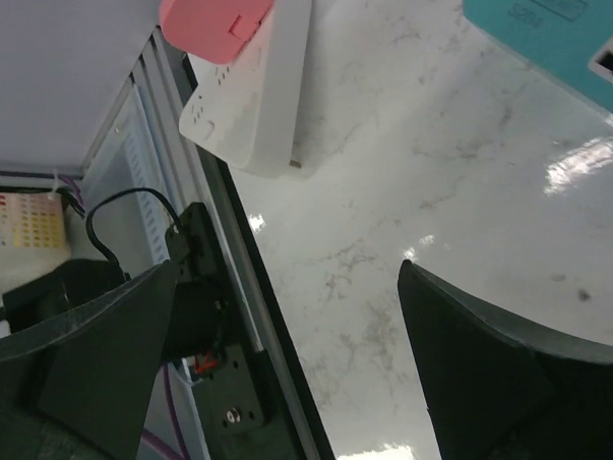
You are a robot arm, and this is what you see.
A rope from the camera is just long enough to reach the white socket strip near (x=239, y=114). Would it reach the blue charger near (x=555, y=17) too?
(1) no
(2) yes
2

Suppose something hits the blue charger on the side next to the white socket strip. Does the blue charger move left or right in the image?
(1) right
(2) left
1

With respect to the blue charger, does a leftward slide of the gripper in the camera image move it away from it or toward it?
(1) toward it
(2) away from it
2

